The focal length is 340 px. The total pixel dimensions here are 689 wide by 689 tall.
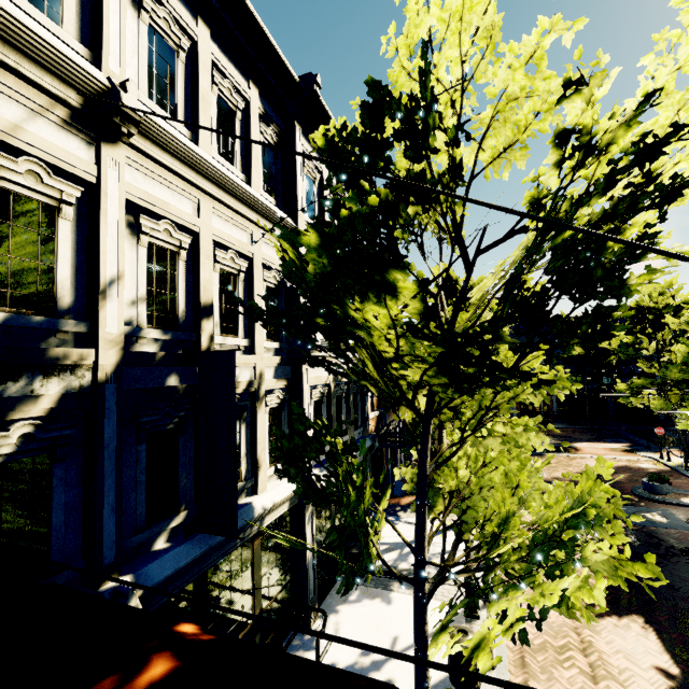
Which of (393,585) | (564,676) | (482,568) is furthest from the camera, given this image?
(393,585)

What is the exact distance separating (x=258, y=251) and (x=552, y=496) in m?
7.14

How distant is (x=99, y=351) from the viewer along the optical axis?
4.50 meters

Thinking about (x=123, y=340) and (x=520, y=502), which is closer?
(x=520, y=502)

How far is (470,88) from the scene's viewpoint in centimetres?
466

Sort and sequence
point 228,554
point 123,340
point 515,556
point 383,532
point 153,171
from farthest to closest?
1. point 383,532
2. point 228,554
3. point 153,171
4. point 123,340
5. point 515,556

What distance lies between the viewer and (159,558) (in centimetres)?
501

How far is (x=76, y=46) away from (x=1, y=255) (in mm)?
3104

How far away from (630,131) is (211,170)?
633cm

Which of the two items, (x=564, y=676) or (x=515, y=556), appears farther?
(x=564, y=676)

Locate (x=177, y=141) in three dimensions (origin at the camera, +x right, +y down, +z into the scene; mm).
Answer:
(-2752, -3336, 5664)

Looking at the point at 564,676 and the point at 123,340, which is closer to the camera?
the point at 123,340

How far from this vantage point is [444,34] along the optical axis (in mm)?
4598

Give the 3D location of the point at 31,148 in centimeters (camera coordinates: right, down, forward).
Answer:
(-360, -226, 397)

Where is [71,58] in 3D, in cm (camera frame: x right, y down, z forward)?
(-331, -346, 418)

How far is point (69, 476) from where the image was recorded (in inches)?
168

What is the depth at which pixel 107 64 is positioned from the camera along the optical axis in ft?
15.9

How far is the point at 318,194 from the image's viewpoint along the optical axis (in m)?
11.1

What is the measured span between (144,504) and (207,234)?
4.67 m

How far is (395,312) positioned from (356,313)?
0.53 metres

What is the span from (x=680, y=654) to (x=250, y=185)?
14178mm

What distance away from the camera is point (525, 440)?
19.9 ft

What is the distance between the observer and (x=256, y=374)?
7.62 metres
